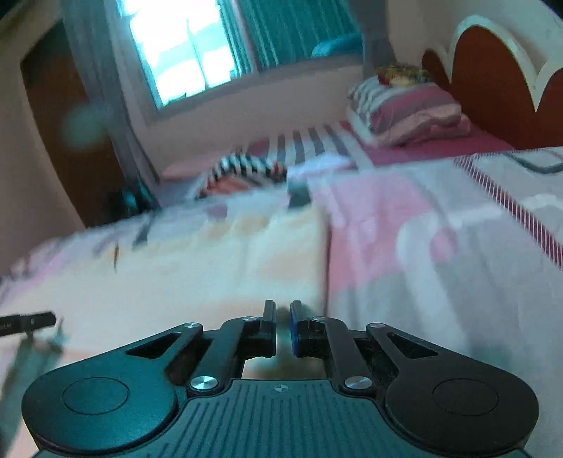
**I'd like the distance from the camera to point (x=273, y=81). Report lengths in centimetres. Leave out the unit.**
150.7

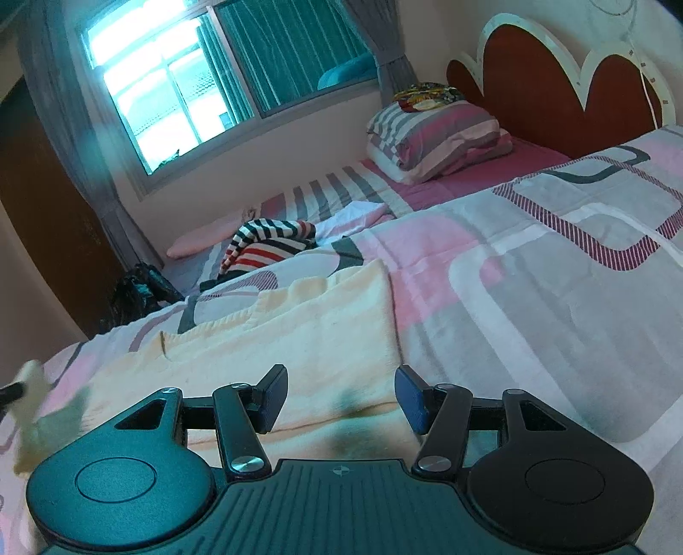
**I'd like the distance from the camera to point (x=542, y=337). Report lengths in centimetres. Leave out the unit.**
19.6

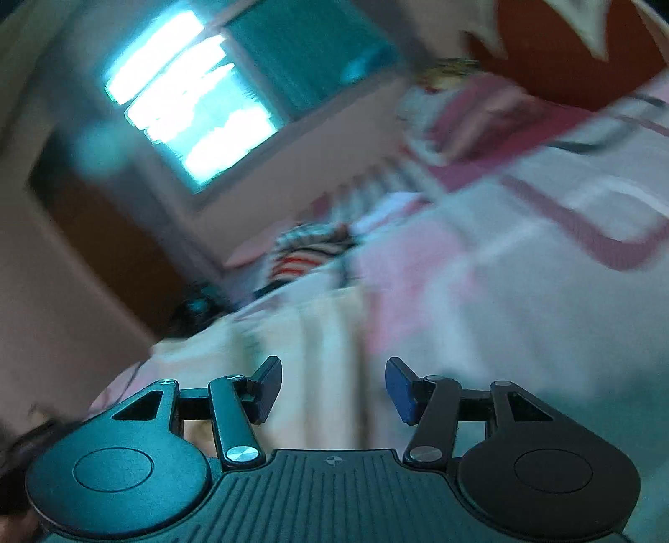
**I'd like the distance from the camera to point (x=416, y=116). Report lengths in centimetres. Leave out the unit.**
122.3

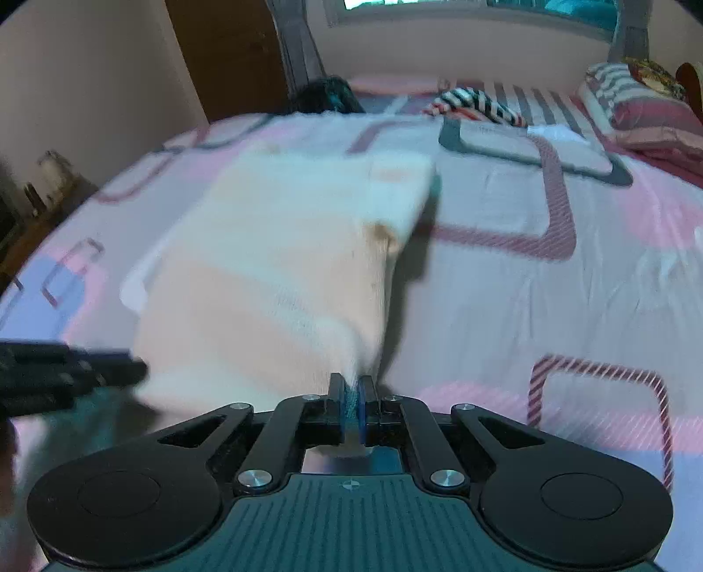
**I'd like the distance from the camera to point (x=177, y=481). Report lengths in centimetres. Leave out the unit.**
5.1

